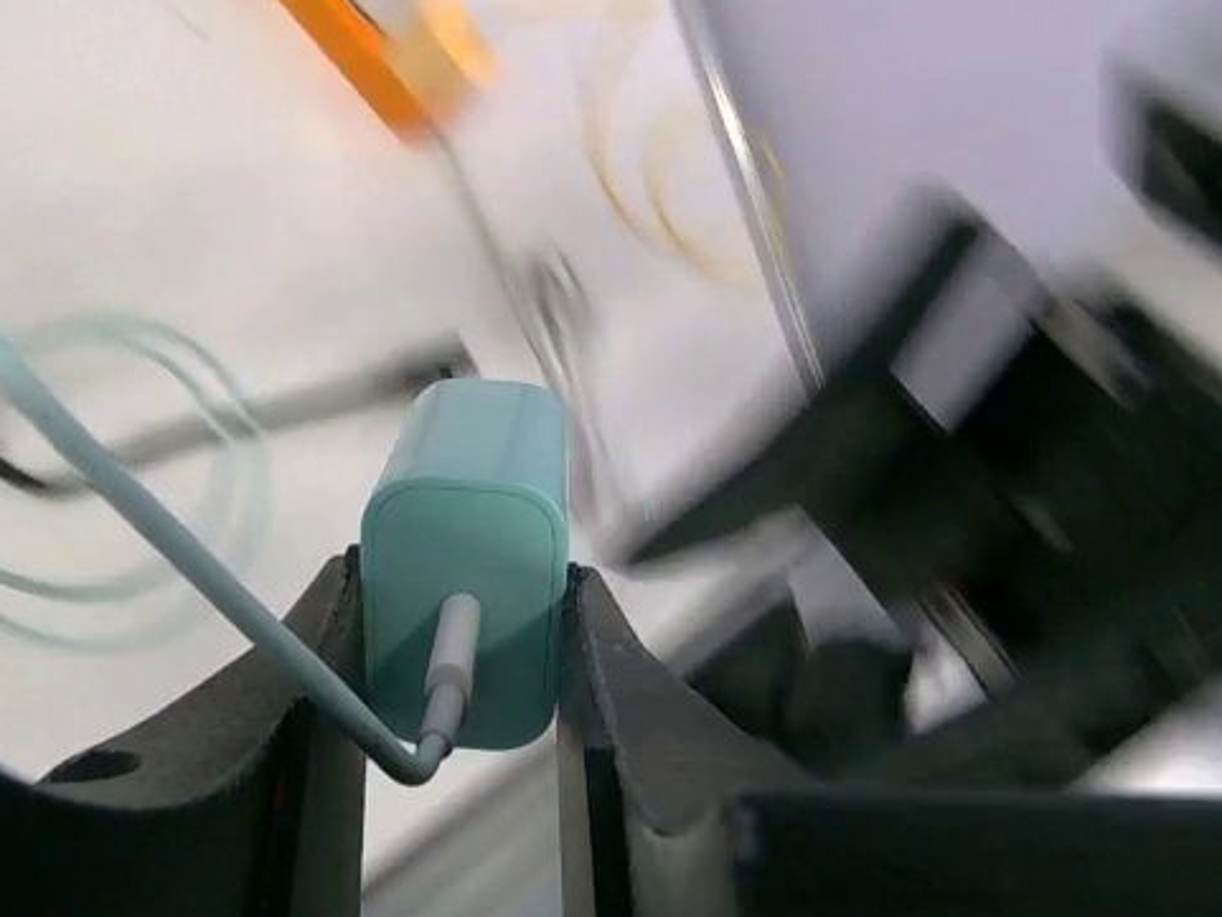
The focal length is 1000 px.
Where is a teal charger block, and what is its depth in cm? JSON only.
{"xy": [466, 509], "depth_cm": 13.6}
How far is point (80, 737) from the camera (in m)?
0.423
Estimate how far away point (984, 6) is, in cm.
64.3
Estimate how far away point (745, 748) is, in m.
0.082
